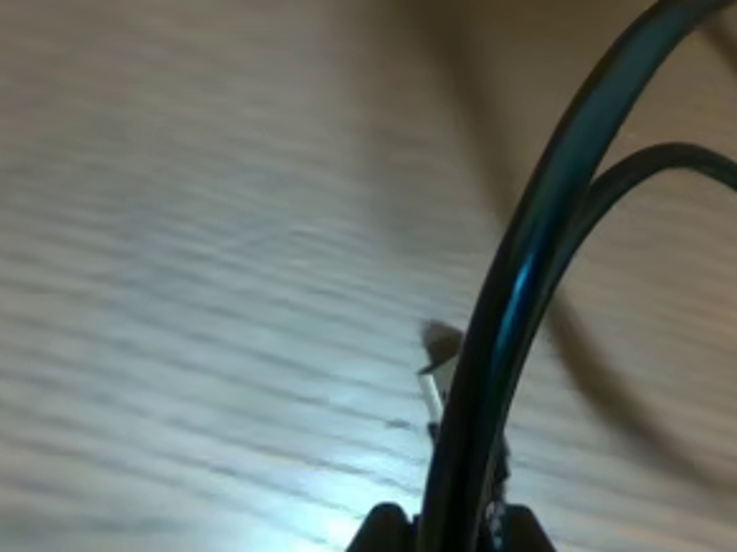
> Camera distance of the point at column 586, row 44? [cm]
16.9
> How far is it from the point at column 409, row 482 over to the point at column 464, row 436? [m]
0.112
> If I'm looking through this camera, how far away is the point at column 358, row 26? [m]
0.171
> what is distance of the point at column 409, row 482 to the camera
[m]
0.194
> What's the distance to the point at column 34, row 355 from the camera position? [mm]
190
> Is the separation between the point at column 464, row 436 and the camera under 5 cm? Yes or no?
no
